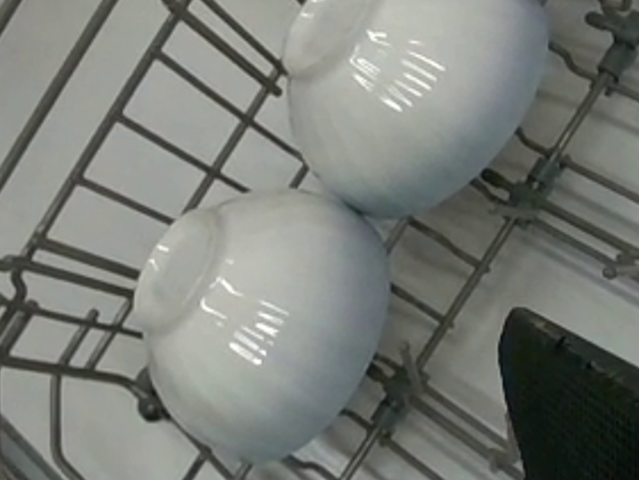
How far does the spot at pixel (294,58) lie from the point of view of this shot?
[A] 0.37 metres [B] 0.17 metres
[A] 0.37 metres
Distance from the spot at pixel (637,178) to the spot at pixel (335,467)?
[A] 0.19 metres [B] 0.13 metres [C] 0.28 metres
[A] 0.19 metres
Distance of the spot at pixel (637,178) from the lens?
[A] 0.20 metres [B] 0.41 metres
[B] 0.41 metres
